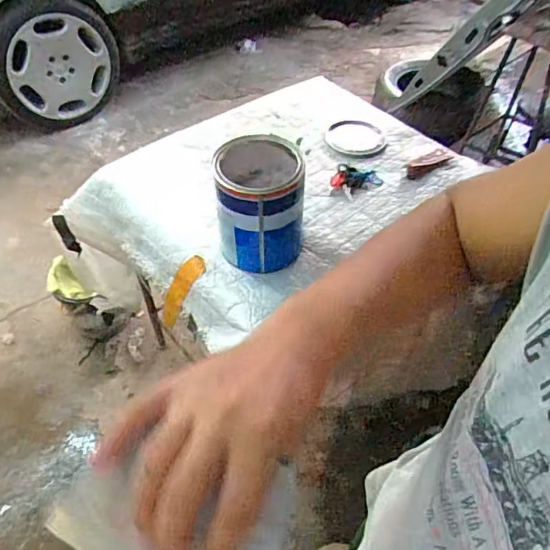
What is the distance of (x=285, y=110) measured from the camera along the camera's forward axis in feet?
4.61

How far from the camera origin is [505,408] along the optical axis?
31.7 centimetres

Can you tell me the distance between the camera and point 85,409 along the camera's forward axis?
1.65 meters

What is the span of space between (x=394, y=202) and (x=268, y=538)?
0.96m

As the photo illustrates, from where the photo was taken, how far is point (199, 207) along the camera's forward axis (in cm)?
113.1

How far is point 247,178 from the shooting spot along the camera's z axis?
3.413 ft

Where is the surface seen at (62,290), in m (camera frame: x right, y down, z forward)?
(-0.701, 0.053, 1.717)

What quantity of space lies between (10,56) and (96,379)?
68.12 inches

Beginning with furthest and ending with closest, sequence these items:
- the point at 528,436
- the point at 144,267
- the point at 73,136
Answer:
1. the point at 73,136
2. the point at 144,267
3. the point at 528,436

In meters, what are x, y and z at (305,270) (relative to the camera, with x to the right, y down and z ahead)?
(0.058, -0.008, 1.006)

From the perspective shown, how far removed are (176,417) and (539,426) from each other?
206mm

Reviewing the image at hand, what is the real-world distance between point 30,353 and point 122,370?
1.328 ft

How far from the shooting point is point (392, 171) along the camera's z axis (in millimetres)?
1236

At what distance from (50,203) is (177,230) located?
1617mm

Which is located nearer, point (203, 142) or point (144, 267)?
point (144, 267)

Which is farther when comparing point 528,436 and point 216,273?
point 216,273

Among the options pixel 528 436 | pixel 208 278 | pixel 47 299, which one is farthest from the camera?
pixel 47 299

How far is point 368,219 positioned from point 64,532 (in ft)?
3.00

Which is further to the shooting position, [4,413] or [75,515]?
[4,413]

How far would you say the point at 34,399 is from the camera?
1.68 metres

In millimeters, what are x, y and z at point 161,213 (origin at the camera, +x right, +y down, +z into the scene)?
(-258, -140, 1179)

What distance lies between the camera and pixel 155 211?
1176 mm

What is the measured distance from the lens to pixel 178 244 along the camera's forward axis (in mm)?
1095
